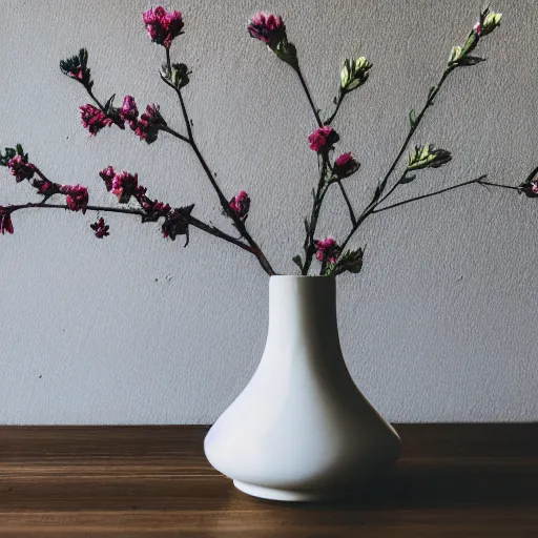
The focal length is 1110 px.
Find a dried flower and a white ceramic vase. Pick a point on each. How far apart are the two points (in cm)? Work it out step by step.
Dried flower: at (273, 36), depth ≈ 97.1 cm
White ceramic vase: at (301, 407), depth ≈ 101.8 cm
Difference in the image plane ≈ 33.3 cm
Depth difference = 101.8 - 97.1 = 4.7 cm
Total distance = sqrt(difference in the image plane^2 + depth difference^2) = sqrt(33.3^2 + 4.7^2) = 33.6 cm
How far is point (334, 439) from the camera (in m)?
1.002
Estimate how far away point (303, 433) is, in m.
1.004
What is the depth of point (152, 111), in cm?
101.6
